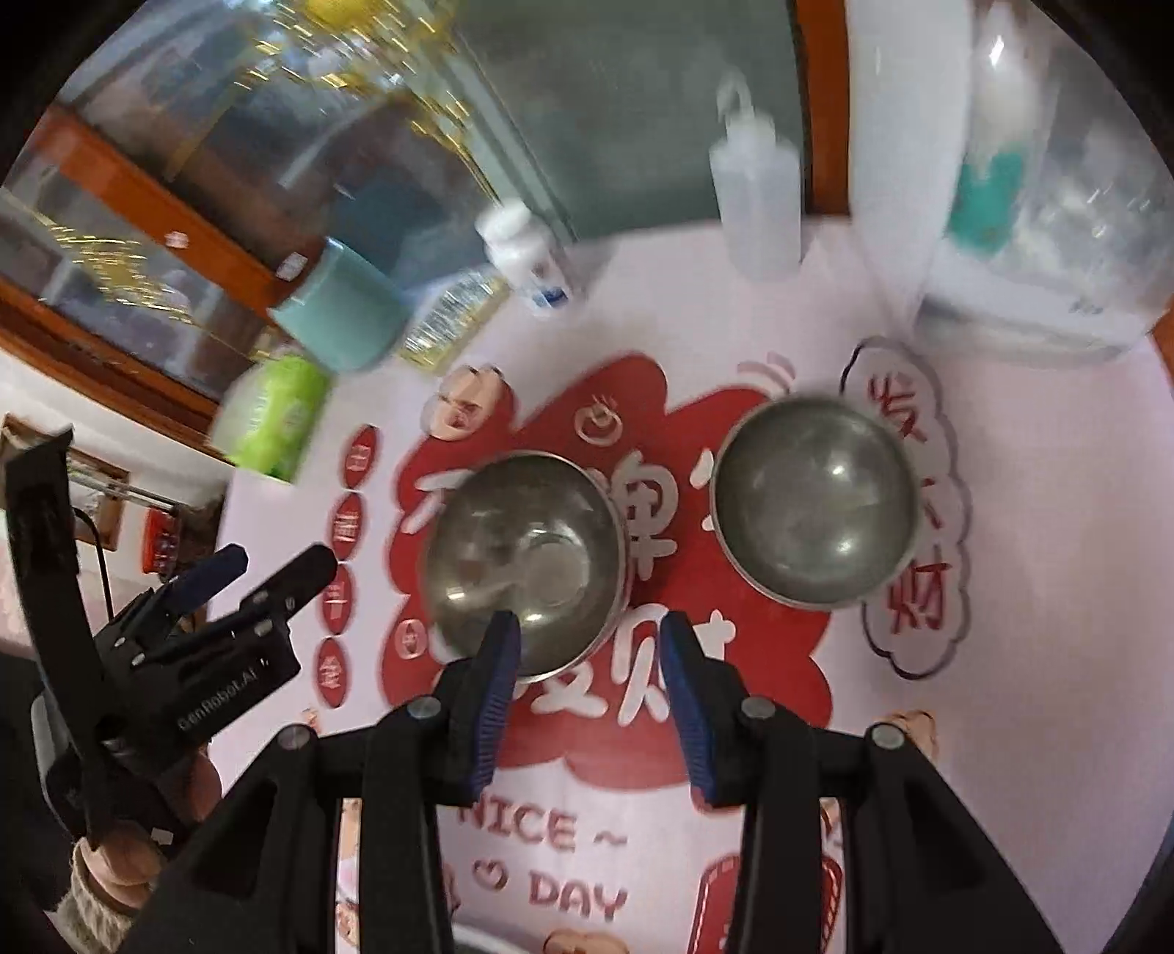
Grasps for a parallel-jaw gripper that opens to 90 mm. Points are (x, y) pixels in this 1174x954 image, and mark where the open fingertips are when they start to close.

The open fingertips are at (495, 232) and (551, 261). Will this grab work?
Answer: Yes

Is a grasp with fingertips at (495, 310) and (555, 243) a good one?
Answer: No

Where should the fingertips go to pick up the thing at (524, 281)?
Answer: [[489, 277], [547, 217]]

